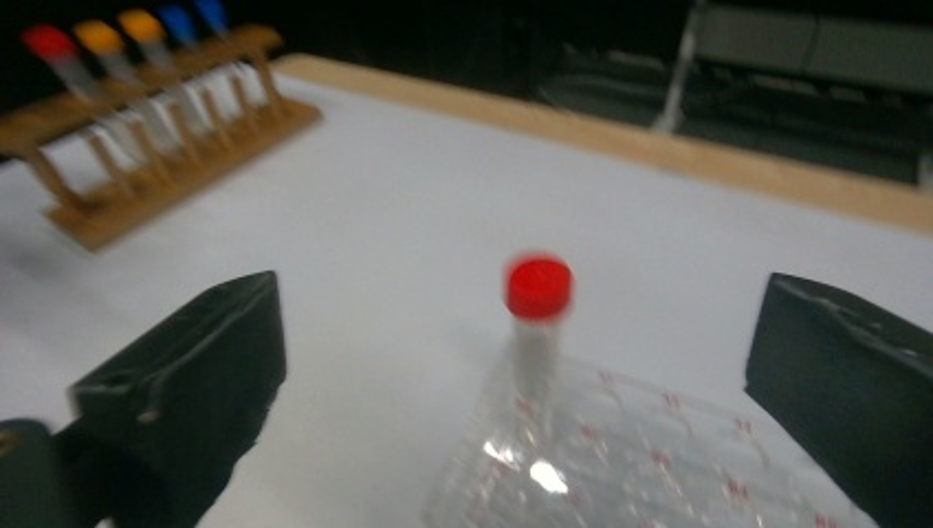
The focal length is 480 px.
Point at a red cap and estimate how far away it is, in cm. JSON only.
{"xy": [540, 276], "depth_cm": 14.5}
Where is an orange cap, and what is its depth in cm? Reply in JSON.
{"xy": [141, 25], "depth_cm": 36.0}
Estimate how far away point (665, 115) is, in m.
1.63
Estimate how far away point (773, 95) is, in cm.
178.8
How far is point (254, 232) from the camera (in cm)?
36.8
